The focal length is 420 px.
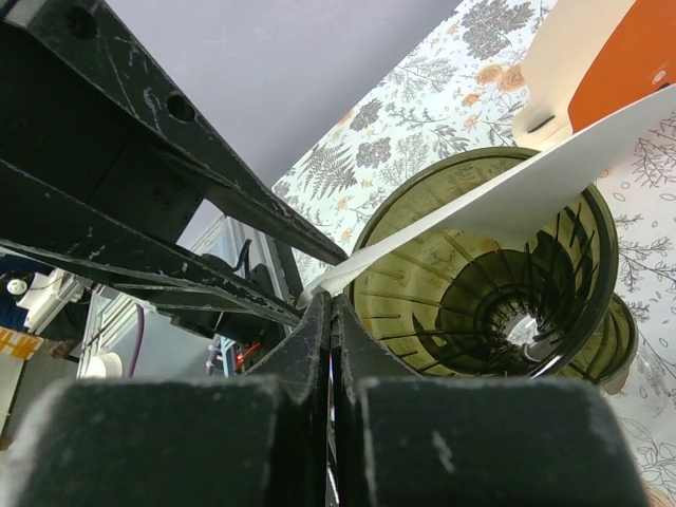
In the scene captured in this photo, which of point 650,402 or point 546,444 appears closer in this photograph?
point 546,444

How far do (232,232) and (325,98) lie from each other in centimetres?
28.5

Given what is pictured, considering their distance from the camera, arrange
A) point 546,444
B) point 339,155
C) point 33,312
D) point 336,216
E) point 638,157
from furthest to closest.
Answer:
1. point 33,312
2. point 339,155
3. point 336,216
4. point 638,157
5. point 546,444

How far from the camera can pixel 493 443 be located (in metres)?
0.031

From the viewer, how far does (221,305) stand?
0.169 m

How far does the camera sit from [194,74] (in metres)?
0.628

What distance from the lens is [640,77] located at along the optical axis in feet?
1.006

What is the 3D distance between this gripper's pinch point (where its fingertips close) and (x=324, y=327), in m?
0.039

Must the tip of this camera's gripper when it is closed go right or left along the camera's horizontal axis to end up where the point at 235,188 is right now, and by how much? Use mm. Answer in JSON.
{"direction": "left", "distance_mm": 33}

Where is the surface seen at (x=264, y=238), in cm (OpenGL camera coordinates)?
(-11.2, 2.6, -64.9)

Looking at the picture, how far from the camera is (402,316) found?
19.6cm

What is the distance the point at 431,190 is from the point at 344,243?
0.343 meters

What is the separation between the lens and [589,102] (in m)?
0.305

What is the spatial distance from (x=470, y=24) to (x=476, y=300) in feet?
1.675

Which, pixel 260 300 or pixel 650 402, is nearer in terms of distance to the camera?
pixel 260 300

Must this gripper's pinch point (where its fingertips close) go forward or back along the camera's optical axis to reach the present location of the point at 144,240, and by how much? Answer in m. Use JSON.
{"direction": "back", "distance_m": 0.018}

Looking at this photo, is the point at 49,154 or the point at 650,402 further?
the point at 650,402

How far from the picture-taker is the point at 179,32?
58.7cm

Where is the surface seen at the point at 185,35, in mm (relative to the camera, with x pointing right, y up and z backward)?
(-218, 317, -593)

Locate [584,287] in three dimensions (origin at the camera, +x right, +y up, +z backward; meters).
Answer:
(0.084, -0.011, -0.138)

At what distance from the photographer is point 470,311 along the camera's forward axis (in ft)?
0.695

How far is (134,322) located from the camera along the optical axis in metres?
0.838

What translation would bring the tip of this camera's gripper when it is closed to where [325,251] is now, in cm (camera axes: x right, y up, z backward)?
(-0.2, 1.9, -0.8)

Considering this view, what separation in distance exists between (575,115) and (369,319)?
24.7cm

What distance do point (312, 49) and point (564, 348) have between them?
2.122ft

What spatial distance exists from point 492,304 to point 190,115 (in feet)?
0.544

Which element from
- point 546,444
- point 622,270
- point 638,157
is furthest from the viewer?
point 638,157
